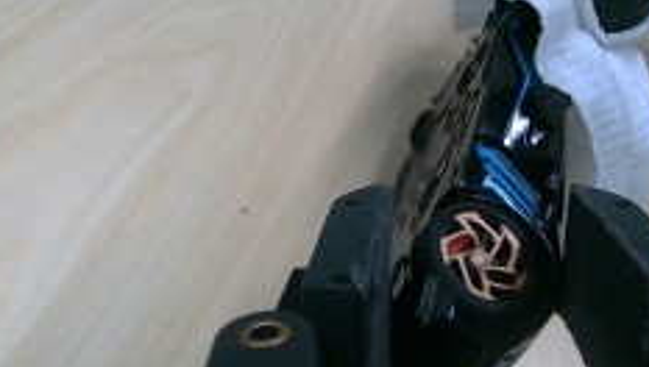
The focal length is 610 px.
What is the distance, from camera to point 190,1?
0.25 meters

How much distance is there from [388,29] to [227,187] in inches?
4.38

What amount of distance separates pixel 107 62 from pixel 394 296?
161 millimetres

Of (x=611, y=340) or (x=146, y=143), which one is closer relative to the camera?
(x=611, y=340)

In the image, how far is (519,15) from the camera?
128 millimetres

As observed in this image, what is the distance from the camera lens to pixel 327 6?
25.9 centimetres

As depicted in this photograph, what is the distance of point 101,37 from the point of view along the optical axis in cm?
22.3

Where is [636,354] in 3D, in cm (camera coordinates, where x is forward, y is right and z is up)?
(6.8, 3.8, -2.1)

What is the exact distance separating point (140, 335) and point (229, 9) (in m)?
0.14

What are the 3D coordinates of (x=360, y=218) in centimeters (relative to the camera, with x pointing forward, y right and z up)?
(8.8, 0.6, -0.5)

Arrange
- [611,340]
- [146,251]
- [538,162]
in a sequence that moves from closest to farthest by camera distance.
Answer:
1. [611,340]
2. [538,162]
3. [146,251]

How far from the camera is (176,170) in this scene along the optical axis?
0.19m

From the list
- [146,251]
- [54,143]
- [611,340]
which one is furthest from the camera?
[54,143]

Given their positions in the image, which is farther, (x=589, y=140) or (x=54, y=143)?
(x=54, y=143)

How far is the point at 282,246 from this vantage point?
0.17m

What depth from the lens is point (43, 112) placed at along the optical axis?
0.20m

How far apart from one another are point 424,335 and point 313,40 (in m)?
0.18

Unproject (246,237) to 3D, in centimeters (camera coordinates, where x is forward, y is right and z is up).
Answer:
(17.5, -2.1, -1.5)

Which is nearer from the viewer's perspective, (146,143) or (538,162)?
(538,162)

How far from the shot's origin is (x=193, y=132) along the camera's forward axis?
199 mm

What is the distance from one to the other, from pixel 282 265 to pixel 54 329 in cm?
5.5

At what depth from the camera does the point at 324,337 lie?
0.07 metres

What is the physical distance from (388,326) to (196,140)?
0.13 metres
